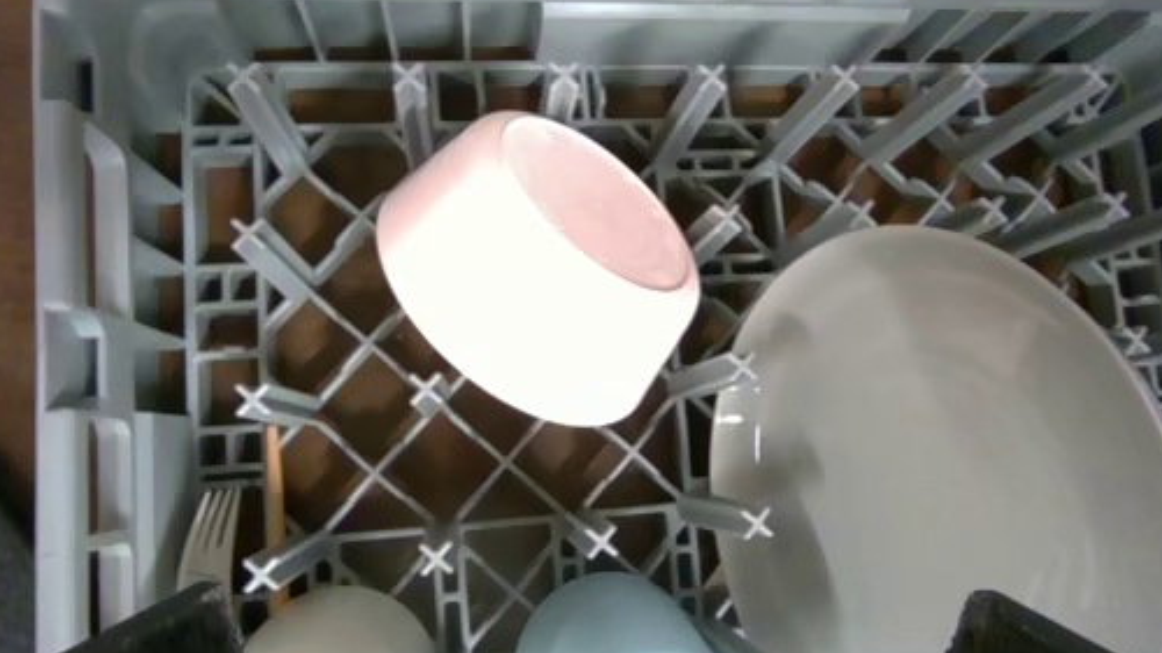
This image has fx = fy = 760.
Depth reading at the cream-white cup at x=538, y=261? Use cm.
Maybe 23.0 cm.
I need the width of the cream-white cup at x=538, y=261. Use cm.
The cream-white cup at x=538, y=261: about 10.4 cm.
